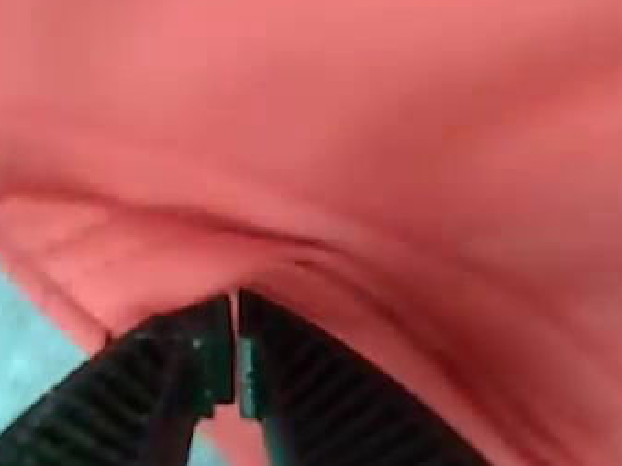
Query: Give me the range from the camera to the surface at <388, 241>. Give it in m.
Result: 0.131 m.
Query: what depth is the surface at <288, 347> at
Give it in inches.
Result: 4.6 in.
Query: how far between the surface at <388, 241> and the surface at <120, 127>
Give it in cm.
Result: 4.5 cm.
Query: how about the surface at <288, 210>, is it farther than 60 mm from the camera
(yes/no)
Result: Yes.
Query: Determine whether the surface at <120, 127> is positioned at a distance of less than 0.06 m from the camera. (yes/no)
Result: No.
